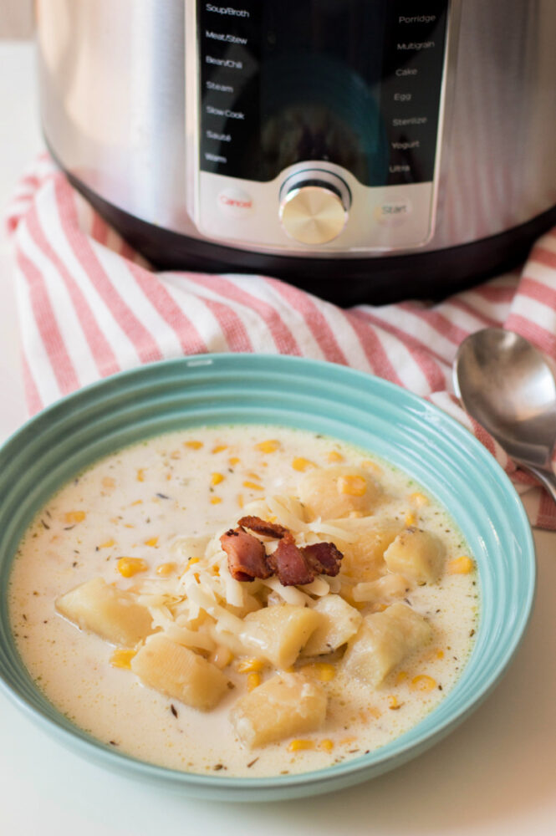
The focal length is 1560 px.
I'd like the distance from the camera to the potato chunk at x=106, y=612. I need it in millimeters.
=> 588
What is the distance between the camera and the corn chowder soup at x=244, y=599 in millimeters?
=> 588
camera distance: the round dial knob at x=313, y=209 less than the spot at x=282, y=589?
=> no
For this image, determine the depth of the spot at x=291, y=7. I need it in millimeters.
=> 649
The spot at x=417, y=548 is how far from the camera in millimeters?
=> 614
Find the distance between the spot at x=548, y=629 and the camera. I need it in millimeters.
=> 620
